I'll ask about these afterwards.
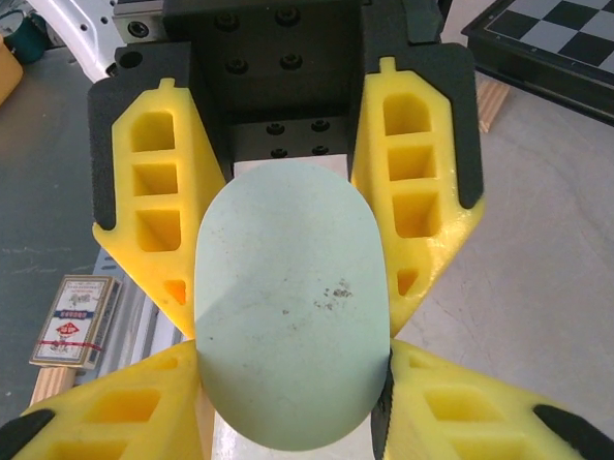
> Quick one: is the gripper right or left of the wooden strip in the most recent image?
right
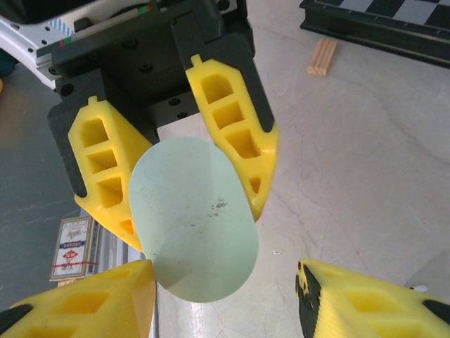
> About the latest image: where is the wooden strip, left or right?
right
